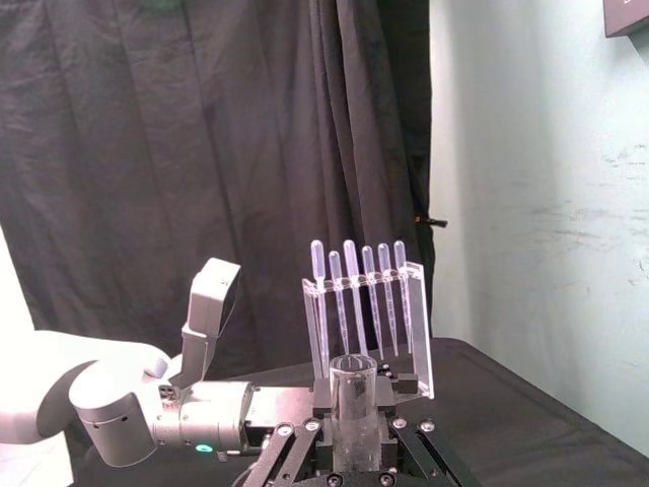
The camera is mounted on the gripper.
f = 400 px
the surface at <152, 177> distance from lens: 115.6 cm
range to the surface at <248, 129>: 114.3 cm
camera range to the surface at <154, 222>: 117.3 cm
the surface at <601, 262> observed depth: 73.8 cm
the surface at <113, 247> distance to camera: 118.3 cm
the surface at <599, 291> depth estimate: 75.4 cm
